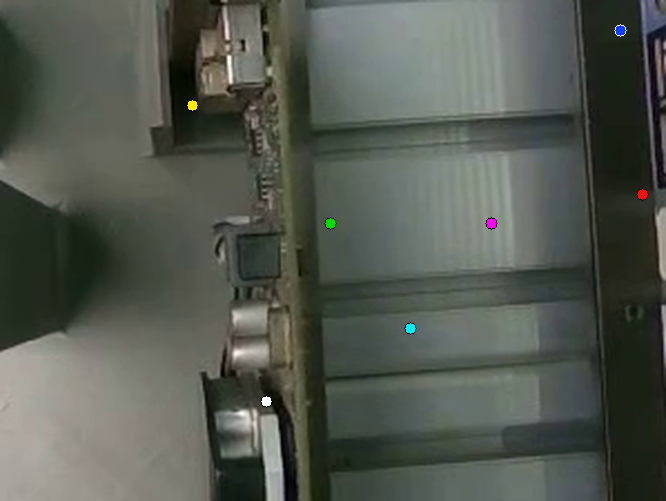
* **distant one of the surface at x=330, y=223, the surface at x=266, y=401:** The surface at x=330, y=223.
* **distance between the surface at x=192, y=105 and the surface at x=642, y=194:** 4.3 inches.
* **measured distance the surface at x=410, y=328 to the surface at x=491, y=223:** 1.3 inches.
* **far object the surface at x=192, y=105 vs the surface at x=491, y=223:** The surface at x=491, y=223.
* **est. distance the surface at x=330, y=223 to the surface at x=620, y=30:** 3.2 inches.
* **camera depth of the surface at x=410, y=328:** 9.0 inches.
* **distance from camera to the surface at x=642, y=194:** 8.7 inches.
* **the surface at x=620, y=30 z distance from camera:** 8.7 inches.
